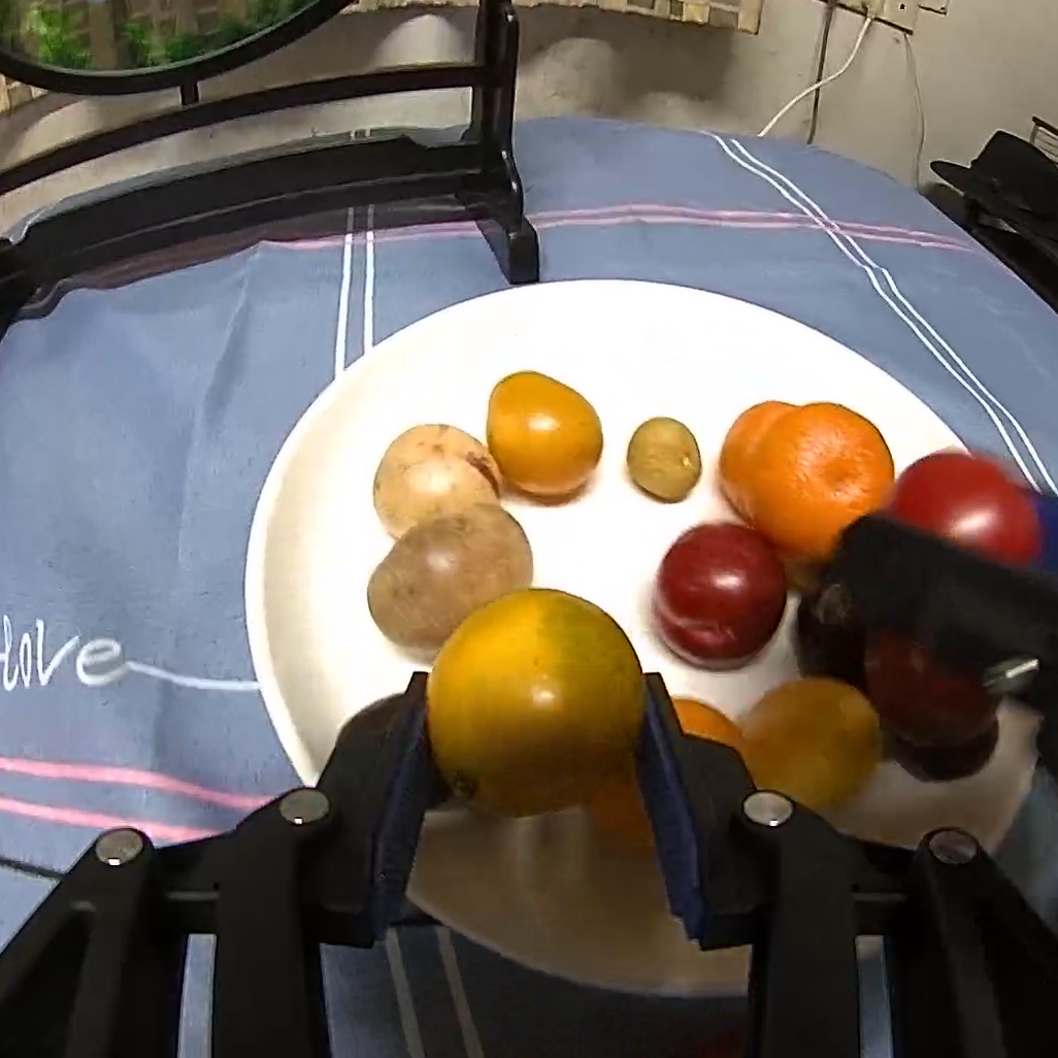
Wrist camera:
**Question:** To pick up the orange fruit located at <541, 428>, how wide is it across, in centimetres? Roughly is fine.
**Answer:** 4

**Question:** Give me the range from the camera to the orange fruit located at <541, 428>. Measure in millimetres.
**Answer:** 192

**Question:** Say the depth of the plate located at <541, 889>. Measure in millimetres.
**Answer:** 129

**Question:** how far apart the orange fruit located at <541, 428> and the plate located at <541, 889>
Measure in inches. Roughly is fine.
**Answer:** 5

